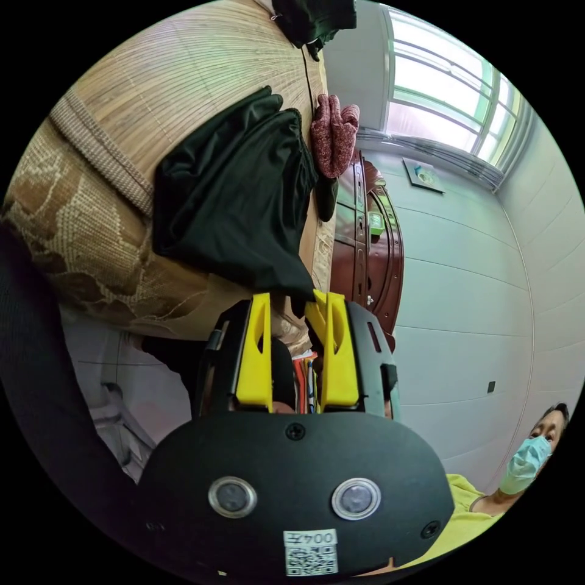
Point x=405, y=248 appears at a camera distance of 169cm.
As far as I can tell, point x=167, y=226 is 10cm from the camera.
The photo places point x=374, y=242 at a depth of 165cm.
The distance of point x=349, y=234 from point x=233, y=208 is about 147cm.
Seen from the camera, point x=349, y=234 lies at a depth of 146cm.
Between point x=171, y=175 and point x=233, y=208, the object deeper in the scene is point x=233, y=208.
